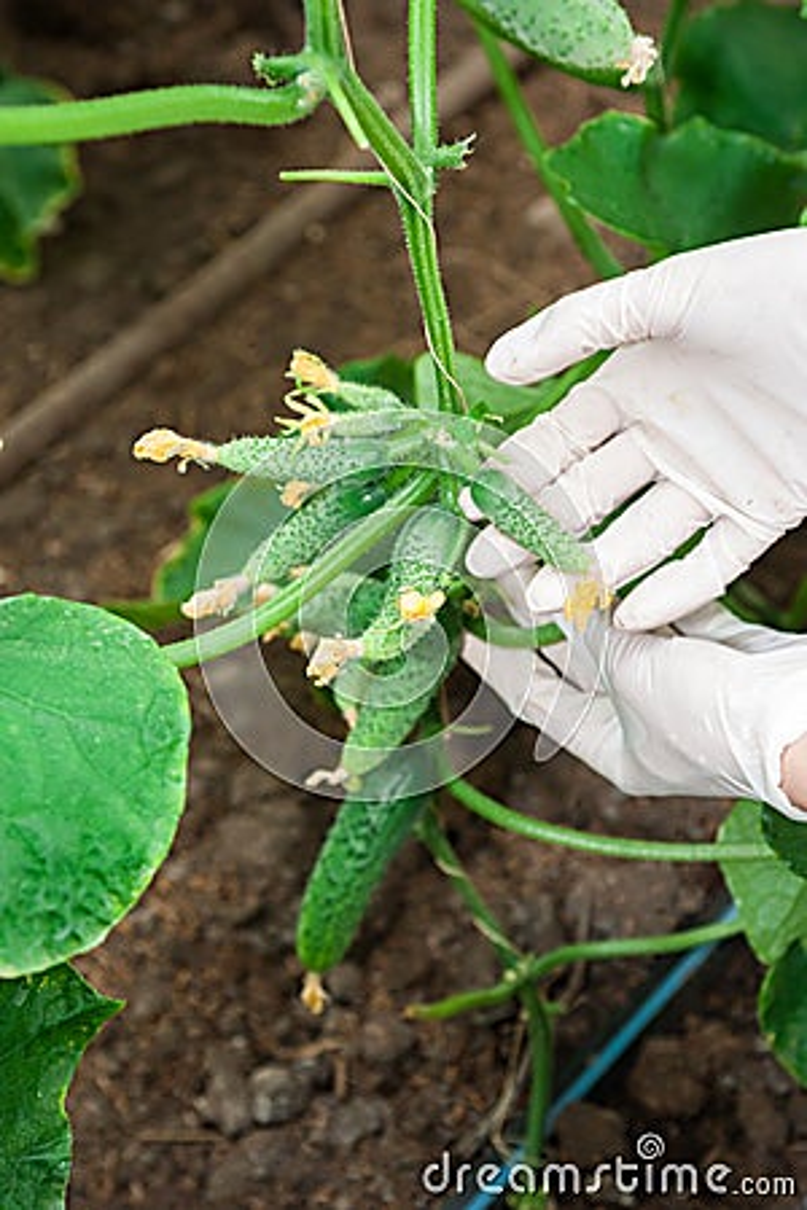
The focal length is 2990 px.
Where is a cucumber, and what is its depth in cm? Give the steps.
Location: (353, 867)
Edge pixels: (305, 966), (402, 767)
Apparent size = √((402 - 305)² + (966 - 767)²) = 221 px
Actual size ≈ 7.7 cm
Distance = focal length × actual size / apparent size = 2990 × 7.7 / 221 = 104.2 cm
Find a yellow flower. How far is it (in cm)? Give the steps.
Location: (173, 447)
Edge pixels: (135, 445), (213, 455)
Apparent size = √((213 - 135)² + (455 - 445)²) = 79 px
Actual size ≈ 2.4 cm
Distance = focal length × actual size / apparent size = 2990 × 2.4 / 79 = 90.8 cm
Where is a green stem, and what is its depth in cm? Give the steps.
Location: (568, 958)
Edge pixels: (407, 1012), (738, 920)
Apparent size = √((738 - 407)² + (1012 - 920)²) = 344 px
Actual size ≈ 12.7 cm
Distance = focal length × actual size / apparent size = 2990 × 12.7 / 344 = 110.4 cm
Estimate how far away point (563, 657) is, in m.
1.036
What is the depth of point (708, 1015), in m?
1.186
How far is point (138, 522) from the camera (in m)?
1.378
